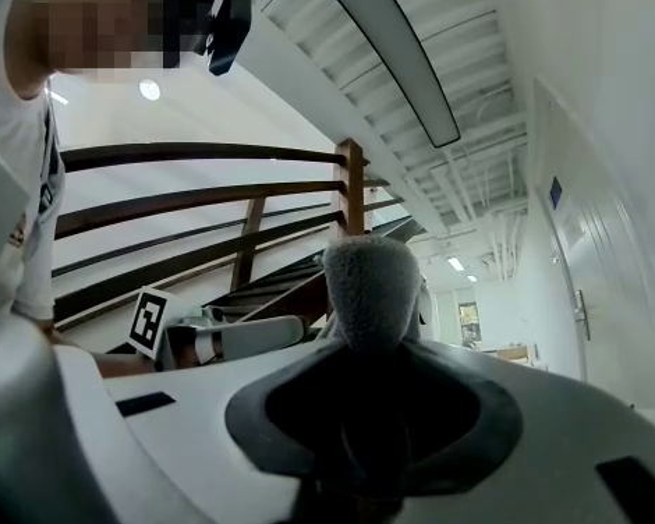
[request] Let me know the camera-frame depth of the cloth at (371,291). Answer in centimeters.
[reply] 9.3 cm.
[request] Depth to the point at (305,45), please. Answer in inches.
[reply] 37.9 in.
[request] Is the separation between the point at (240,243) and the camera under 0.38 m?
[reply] No.
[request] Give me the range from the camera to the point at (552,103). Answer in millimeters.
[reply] 464 mm.
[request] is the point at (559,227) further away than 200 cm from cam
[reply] No.
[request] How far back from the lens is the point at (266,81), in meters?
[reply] 1.057 m.
